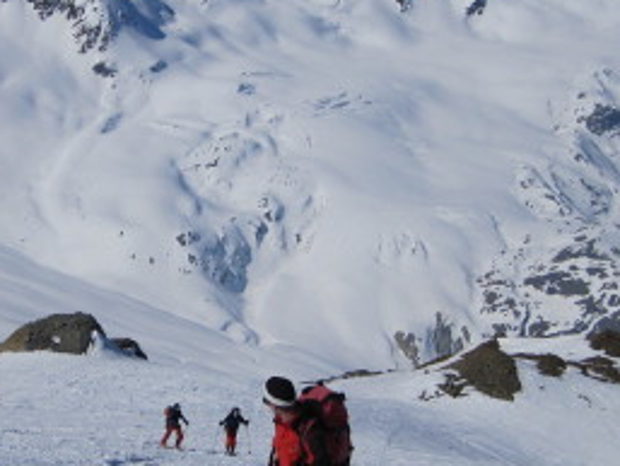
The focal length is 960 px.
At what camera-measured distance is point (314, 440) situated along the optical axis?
294 inches

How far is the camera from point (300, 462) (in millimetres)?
7549

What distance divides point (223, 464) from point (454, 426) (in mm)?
22739

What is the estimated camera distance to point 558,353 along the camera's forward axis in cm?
5755

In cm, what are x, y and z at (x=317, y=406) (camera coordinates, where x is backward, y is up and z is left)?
(-757, -137, -4)

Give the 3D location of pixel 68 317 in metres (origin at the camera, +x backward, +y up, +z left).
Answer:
(-65.34, -5.95, 16.80)

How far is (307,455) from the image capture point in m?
7.49

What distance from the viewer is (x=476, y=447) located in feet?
133

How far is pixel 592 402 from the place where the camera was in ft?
157

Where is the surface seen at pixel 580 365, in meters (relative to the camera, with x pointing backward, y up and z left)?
(-53.38, -7.14, -14.22)

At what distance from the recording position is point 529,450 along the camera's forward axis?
139 feet

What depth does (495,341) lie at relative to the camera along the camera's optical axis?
5671 centimetres

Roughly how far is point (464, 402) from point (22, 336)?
1264 inches

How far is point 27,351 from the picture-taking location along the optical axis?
199 ft
